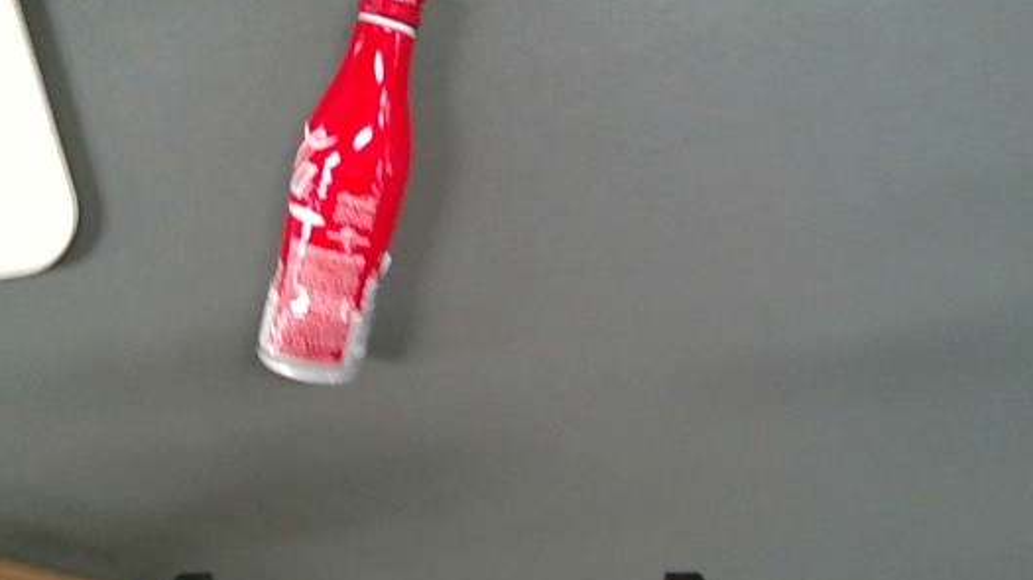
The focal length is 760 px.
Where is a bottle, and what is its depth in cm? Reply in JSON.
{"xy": [349, 177], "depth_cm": 33.0}
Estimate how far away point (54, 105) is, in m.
0.369
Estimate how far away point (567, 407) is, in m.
0.410
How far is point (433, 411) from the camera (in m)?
0.410
